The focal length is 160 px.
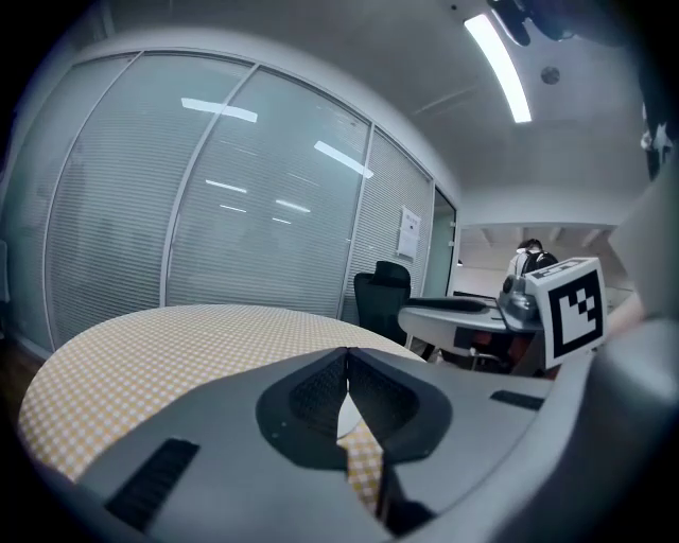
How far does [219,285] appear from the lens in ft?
2.336

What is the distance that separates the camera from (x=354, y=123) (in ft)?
3.413

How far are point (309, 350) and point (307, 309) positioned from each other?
1.880 feet

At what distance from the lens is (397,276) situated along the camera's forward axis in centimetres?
111.1

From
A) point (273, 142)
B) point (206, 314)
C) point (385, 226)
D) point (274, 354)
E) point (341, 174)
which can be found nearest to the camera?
point (274, 354)

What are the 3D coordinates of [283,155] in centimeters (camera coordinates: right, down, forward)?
(-33.8, -68.9, 80.5)

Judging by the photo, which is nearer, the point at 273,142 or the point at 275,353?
the point at 275,353

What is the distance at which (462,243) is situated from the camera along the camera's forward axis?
2.587 m

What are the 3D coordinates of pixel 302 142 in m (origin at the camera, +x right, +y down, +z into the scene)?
(-0.241, -0.822, 0.852)

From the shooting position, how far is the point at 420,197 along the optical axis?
157.3 cm

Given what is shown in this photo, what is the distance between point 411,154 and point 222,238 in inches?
73.27

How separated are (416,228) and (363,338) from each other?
1.374 m

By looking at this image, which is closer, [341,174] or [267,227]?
[267,227]

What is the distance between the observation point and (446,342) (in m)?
0.119

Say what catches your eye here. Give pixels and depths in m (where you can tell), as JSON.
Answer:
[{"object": "person", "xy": [523, 254]}, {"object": "chair", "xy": [382, 293], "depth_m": 1.089}]

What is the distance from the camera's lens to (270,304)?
0.869 m

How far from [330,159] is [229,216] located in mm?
746

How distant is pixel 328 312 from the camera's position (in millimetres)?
1087
